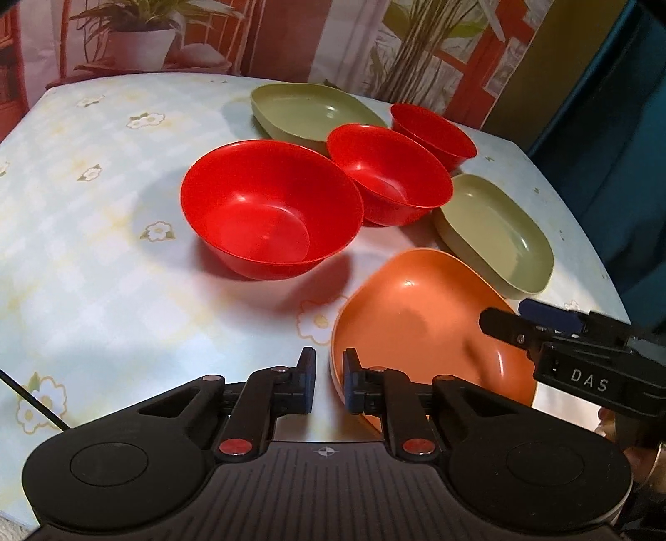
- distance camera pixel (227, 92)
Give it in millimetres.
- Its depth is about 327 mm.
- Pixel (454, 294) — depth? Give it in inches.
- Roughly 8.4 in from the viewpoint.
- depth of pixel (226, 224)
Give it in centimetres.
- Around 20.3 cm.
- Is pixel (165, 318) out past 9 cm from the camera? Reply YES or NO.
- YES
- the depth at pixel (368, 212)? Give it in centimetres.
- Maybe 23.1 cm.
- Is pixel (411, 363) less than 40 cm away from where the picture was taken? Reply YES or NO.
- YES
